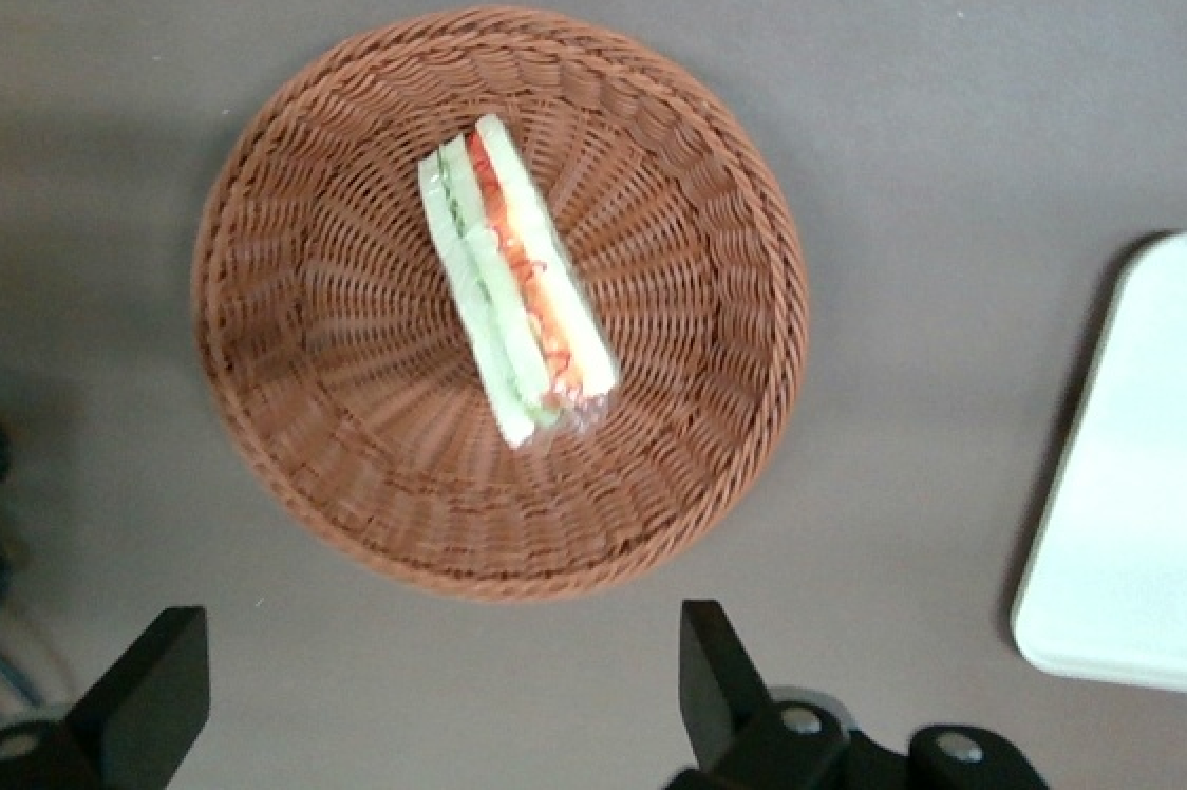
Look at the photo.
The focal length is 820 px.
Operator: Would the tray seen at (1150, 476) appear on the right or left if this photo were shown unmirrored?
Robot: right
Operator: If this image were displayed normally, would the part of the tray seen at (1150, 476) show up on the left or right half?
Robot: right
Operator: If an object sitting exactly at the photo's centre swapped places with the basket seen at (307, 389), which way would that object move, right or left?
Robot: left
